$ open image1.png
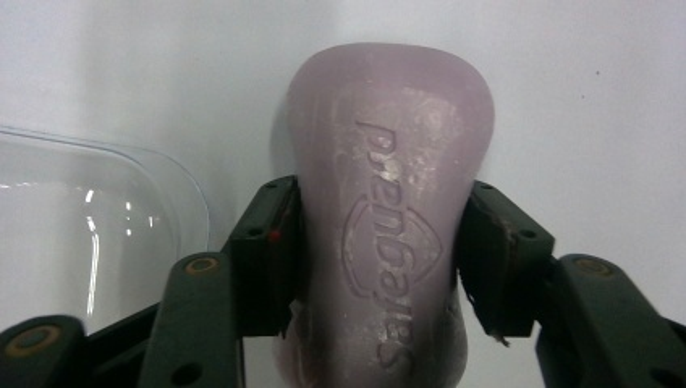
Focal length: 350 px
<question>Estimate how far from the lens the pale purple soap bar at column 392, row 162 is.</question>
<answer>74 millimetres</answer>
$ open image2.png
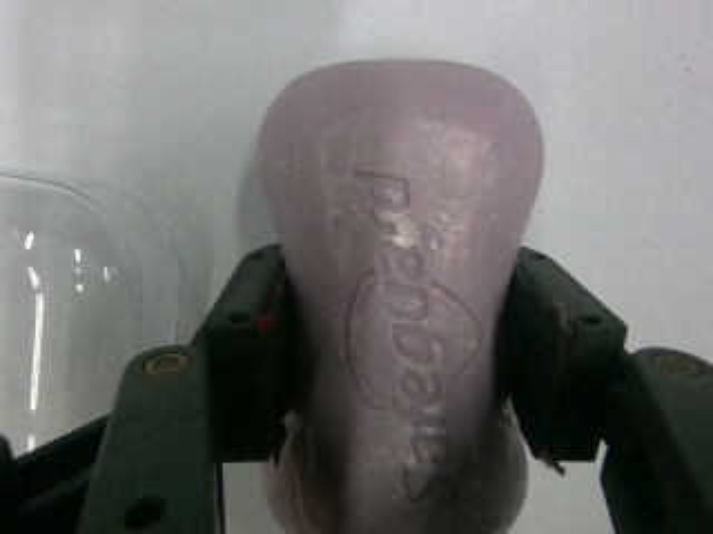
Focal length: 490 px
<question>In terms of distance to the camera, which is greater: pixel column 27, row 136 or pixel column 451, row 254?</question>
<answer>pixel column 27, row 136</answer>
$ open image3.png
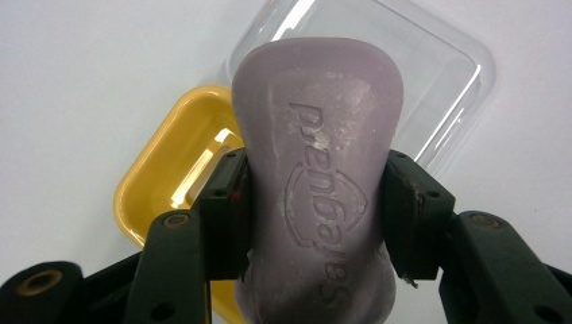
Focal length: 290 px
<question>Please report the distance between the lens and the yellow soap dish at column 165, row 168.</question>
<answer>164 millimetres</answer>
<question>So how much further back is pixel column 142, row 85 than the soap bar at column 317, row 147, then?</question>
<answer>113 millimetres</answer>
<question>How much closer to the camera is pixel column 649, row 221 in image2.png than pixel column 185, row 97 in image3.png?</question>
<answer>36 millimetres</answer>
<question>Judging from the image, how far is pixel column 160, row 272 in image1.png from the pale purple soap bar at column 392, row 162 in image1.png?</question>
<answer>83 millimetres</answer>
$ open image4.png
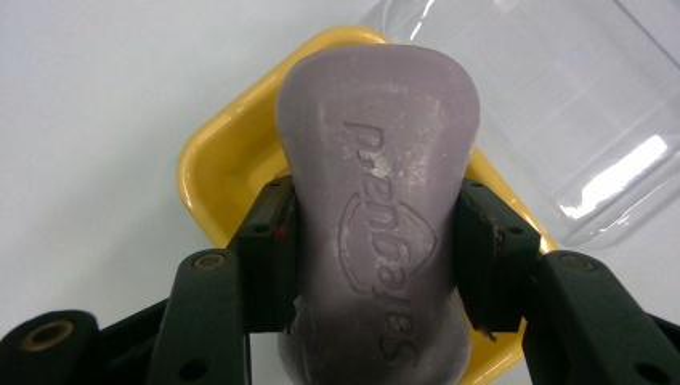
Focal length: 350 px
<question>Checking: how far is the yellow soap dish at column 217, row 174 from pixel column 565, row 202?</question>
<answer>144 millimetres</answer>
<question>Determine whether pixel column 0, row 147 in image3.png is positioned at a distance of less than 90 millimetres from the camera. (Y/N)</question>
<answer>N</answer>
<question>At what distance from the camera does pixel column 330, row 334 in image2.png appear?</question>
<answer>75 millimetres</answer>
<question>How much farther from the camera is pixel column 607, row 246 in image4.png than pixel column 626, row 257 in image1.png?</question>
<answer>36 millimetres</answer>
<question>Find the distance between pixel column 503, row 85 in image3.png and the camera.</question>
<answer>166 millimetres</answer>
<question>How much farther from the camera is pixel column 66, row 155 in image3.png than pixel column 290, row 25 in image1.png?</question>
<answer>95 millimetres</answer>
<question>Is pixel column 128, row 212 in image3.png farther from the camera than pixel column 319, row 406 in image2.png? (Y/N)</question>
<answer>Y</answer>
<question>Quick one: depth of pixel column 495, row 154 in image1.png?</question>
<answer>107 millimetres</answer>
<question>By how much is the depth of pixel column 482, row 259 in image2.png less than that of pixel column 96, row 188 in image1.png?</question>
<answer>33 millimetres</answer>
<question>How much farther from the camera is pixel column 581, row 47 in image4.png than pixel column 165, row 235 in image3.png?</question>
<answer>82 millimetres</answer>
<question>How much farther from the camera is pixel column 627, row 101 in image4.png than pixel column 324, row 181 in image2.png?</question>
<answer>73 millimetres</answer>
